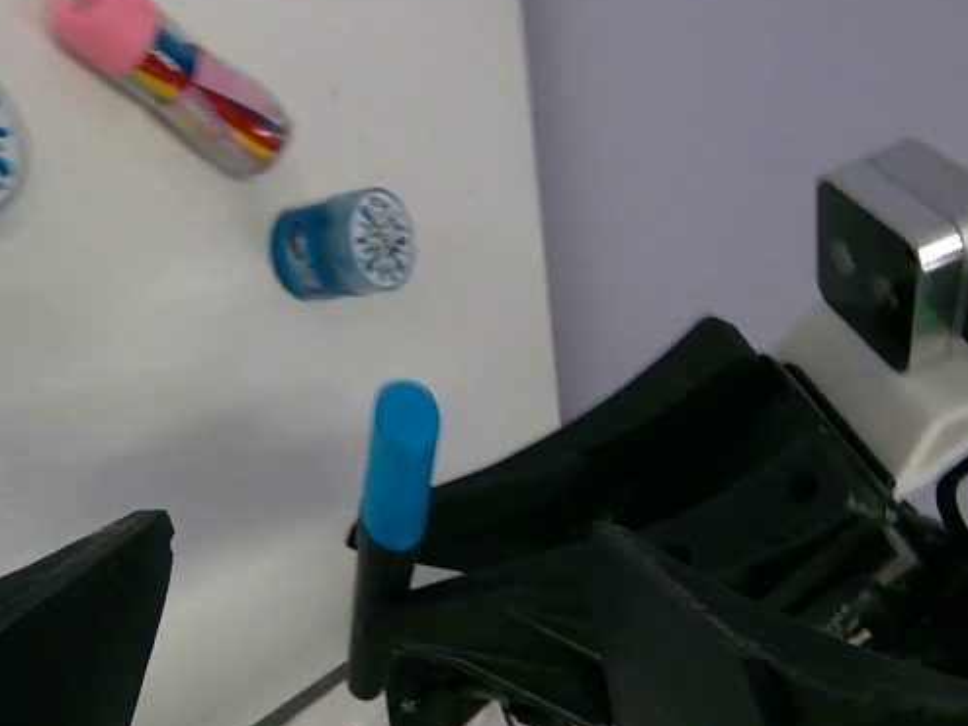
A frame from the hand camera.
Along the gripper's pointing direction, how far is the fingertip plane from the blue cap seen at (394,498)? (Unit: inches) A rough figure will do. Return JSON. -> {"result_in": 1}
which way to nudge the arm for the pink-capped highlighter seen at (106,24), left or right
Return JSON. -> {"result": "left"}
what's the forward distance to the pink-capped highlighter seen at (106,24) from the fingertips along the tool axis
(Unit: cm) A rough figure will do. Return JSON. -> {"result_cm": 30}
